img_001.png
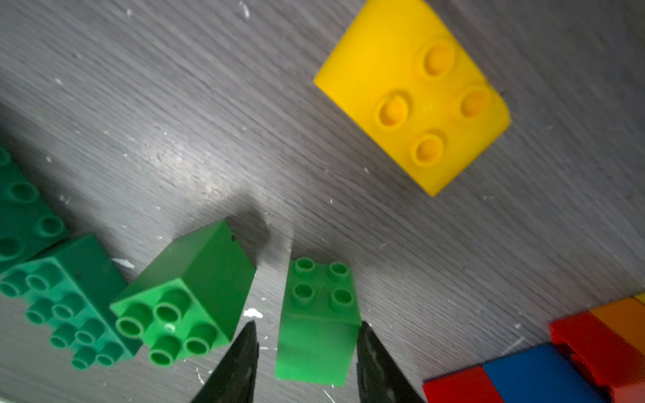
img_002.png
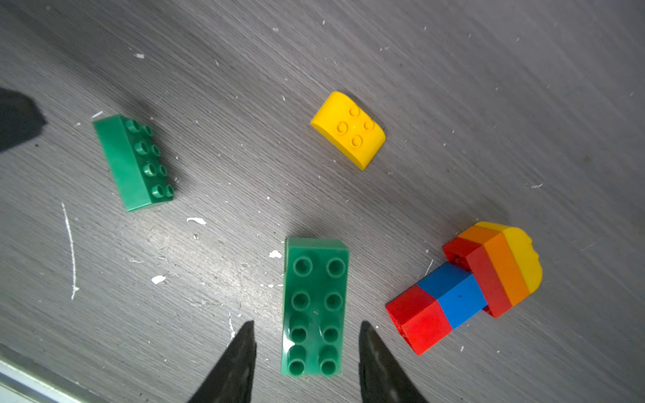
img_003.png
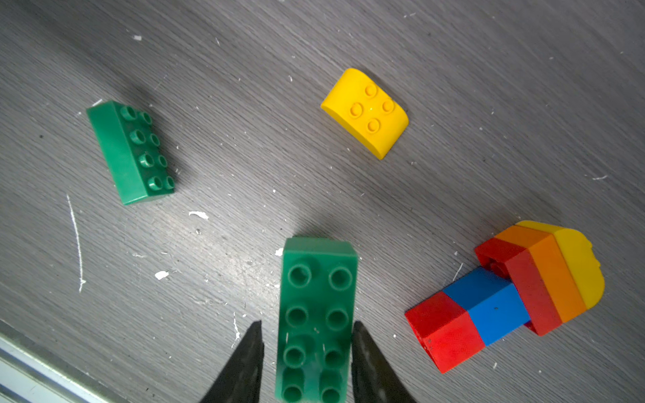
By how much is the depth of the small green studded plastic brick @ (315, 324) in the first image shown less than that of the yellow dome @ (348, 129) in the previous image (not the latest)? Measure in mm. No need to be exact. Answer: 97
